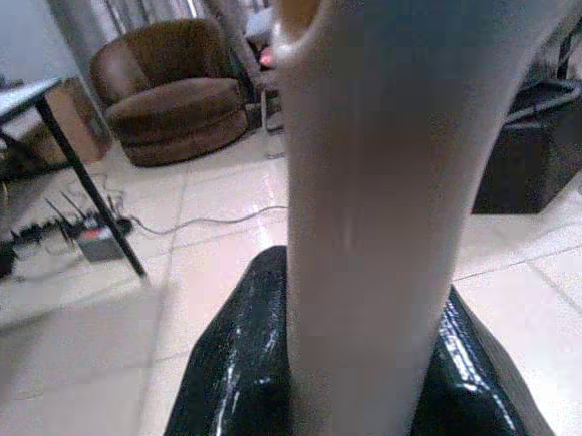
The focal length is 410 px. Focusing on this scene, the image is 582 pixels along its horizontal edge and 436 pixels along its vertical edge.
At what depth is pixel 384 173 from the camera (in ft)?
0.164

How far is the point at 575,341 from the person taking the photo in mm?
864

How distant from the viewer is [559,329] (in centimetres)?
89.2

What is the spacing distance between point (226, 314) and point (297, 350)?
1.4cm

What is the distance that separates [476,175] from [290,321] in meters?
0.033

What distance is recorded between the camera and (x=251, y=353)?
5.7cm

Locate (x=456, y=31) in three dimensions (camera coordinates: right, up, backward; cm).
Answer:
(1.8, 2.0, -4.4)

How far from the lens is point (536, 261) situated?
1058 mm

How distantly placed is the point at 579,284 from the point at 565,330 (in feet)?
0.505

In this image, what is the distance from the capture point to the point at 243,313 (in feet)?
0.204

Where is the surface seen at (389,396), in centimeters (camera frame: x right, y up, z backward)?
(1.4, -2.5, -5.6)

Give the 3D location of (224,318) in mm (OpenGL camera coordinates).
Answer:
(-10, -16, -64)

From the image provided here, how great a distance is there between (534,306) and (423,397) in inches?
42.19

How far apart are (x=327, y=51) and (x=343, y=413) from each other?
48 mm

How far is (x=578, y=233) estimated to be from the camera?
1.104m

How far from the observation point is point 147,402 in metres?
0.966

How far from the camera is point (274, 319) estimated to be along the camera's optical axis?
2.41 inches
